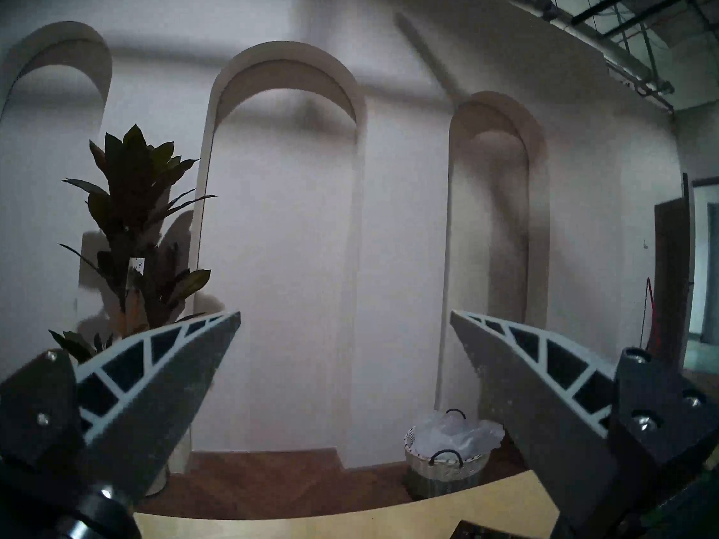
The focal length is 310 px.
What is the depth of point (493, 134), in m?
2.084
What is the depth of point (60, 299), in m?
1.320
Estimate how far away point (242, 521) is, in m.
0.340
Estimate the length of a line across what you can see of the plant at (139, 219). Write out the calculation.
Actual size: about 71.3 cm
Endpoints: (89, 144), (190, 295)
Size in pixels = sqrt((190 - 89)^2 + (295 - 144)^2) = 182 px
